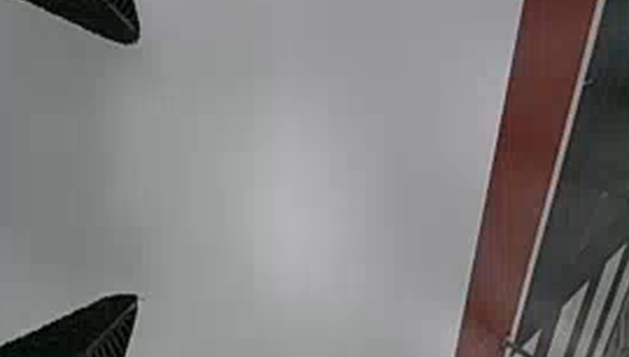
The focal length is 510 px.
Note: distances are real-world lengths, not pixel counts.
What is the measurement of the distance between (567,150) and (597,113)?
0.379m

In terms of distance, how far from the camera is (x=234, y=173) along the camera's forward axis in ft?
0.975

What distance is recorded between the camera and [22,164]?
220 millimetres

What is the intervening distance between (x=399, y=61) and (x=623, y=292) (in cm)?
646.1

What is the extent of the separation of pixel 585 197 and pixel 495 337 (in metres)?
1.210

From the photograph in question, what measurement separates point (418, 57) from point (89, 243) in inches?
9.91

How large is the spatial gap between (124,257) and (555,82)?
2608mm

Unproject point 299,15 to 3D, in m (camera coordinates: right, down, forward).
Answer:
(-0.008, -0.093, 0.286)

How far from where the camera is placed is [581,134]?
2.978 m

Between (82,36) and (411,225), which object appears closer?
(82,36)

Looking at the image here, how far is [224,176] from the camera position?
294mm

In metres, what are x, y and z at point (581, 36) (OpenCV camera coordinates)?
(1.362, -0.726, 2.484)

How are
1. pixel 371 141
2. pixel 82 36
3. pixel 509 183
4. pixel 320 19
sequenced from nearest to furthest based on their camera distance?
1. pixel 82 36
2. pixel 320 19
3. pixel 371 141
4. pixel 509 183

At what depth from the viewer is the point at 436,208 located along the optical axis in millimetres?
470

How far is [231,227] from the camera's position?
0.312 meters

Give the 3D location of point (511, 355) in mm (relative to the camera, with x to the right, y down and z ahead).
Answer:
(1406, 1262, 3545)

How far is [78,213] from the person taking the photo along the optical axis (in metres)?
0.244

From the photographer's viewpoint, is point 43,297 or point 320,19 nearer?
point 43,297

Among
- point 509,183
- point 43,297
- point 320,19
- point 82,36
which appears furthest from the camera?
point 509,183

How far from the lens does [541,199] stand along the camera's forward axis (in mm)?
2898

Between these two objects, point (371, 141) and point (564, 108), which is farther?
point (564, 108)

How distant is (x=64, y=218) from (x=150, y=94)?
0.070 metres

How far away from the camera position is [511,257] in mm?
2903
